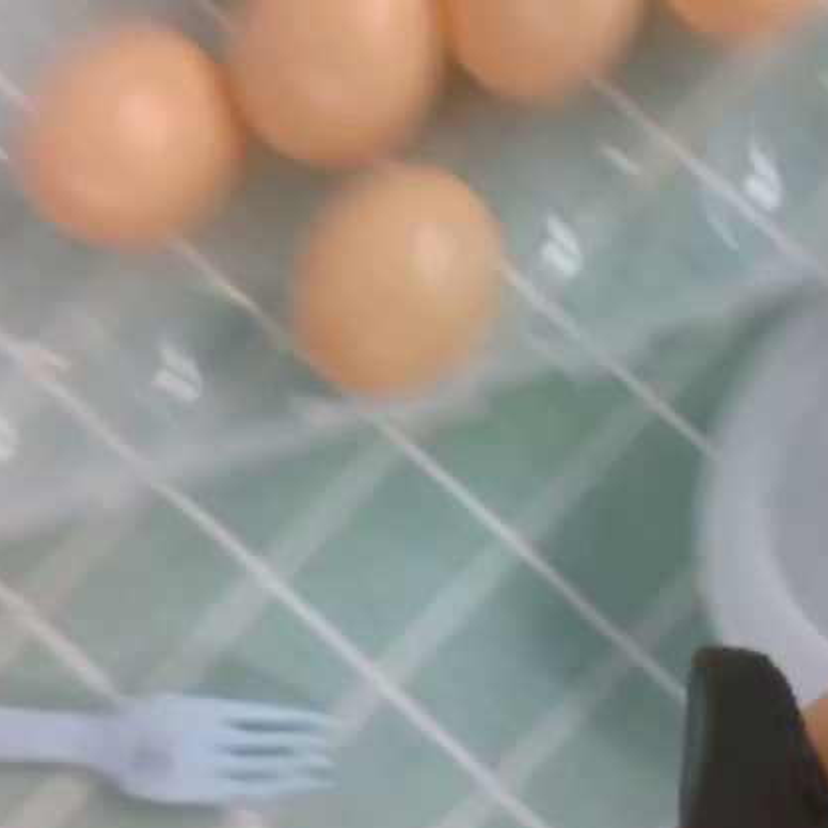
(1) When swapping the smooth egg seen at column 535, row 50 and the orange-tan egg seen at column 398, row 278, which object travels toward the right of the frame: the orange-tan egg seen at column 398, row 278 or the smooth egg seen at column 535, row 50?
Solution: the orange-tan egg
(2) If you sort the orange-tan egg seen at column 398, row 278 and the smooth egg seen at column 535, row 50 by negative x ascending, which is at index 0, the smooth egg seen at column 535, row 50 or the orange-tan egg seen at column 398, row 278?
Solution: the smooth egg
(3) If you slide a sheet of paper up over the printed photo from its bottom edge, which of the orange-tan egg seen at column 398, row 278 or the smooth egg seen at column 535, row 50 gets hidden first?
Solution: the orange-tan egg
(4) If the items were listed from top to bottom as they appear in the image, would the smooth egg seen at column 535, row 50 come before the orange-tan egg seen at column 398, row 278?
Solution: yes
